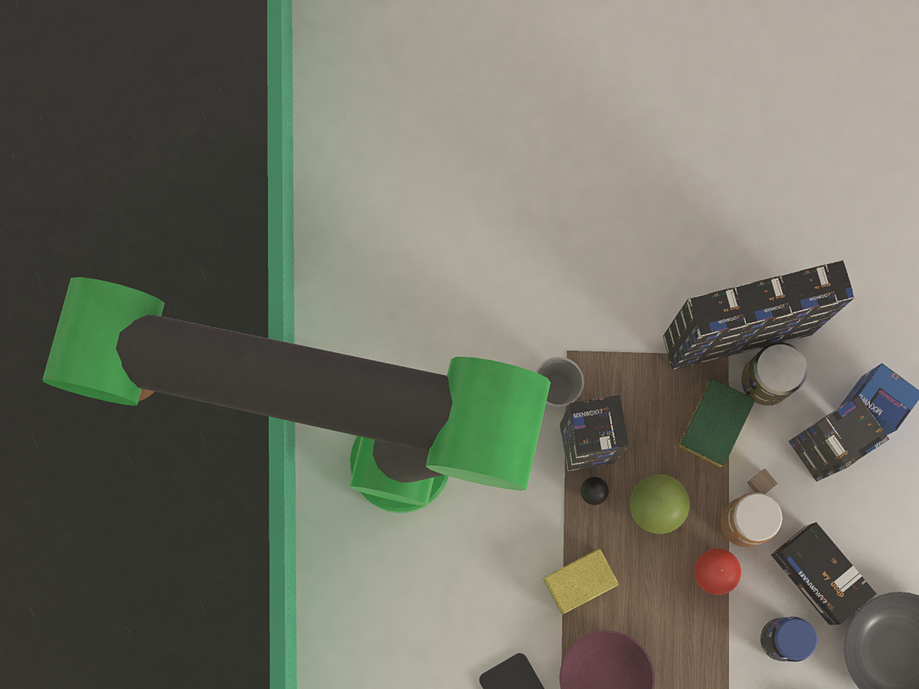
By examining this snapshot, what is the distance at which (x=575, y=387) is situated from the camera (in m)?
2.346

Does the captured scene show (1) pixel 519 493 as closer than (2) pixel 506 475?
No

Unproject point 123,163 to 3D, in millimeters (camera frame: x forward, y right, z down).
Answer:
(3423, -693, -374)

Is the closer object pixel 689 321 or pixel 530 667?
pixel 689 321

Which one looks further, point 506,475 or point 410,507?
point 410,507

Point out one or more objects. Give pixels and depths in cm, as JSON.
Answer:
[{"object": "cube", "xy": [762, 482], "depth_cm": 233.5}, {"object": "ball", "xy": [594, 491], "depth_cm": 231.9}]

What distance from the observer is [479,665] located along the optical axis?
7.598 feet

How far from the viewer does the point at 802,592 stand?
7.635 ft

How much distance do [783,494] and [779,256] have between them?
34.8 cm

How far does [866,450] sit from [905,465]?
0.703 feet

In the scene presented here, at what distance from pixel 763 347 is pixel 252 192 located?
1.442m

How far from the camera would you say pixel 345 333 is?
2.400 m

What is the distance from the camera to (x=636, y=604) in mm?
2330

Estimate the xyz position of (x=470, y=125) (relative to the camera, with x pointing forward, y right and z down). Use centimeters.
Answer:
(245.7, 1.6, -32.5)

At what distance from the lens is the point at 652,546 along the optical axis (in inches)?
92.31

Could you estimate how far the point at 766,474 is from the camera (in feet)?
7.668

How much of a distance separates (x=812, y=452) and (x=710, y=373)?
192mm

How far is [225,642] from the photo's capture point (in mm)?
3249
